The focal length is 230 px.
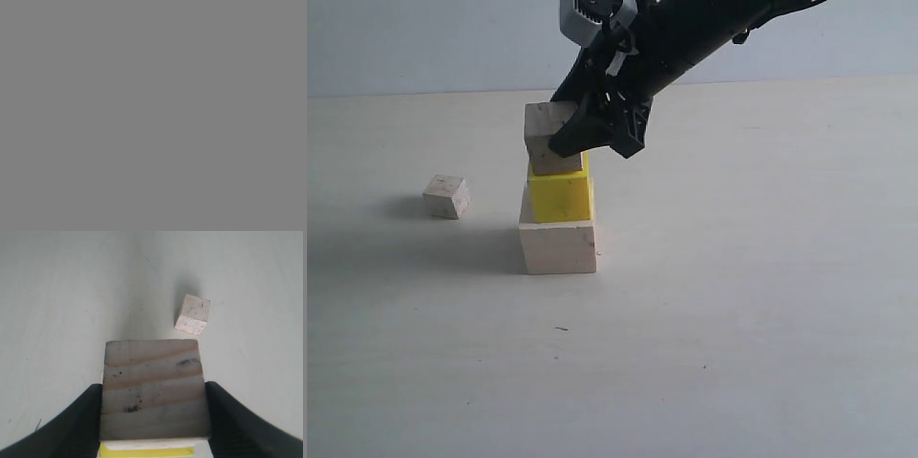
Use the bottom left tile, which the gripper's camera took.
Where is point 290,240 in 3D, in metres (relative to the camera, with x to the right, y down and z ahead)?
(0.297, -0.202, 0.501)

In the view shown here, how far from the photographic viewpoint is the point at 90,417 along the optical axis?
9.5cm

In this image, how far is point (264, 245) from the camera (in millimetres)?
483

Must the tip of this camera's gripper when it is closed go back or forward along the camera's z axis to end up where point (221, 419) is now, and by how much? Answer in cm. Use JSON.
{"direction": "back", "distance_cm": 2.7}

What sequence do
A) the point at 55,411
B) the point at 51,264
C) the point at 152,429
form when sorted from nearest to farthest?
the point at 152,429, the point at 55,411, the point at 51,264

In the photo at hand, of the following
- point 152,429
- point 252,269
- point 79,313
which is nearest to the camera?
point 152,429

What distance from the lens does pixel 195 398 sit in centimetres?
10.6

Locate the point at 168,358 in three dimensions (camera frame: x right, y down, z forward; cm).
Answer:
(0.9, 1.1, 11.4)

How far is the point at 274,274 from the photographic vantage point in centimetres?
44.6

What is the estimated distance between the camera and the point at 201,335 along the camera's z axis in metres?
0.360

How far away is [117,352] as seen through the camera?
115 millimetres

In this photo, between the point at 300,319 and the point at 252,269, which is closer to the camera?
the point at 300,319

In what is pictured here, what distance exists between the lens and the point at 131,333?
34.7 centimetres

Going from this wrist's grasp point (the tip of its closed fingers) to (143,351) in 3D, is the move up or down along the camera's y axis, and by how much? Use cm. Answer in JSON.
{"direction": "up", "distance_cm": 2.5}

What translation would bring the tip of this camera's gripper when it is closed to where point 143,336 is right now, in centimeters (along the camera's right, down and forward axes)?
(-1.3, -3.2, 22.7)

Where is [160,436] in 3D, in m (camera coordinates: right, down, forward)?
(0.003, 0.037, 0.087)

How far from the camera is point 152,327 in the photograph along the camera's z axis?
14.03 inches

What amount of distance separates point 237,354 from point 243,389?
0.177 ft

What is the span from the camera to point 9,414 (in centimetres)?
27.7

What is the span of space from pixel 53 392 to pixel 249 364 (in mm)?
273

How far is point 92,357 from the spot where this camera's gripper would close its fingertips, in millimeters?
218

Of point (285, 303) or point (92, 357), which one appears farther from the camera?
point (285, 303)

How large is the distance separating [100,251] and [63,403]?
268 mm

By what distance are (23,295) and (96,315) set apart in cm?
11.5

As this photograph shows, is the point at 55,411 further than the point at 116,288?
No

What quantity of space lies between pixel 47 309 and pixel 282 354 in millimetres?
363

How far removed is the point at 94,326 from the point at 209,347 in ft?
0.571
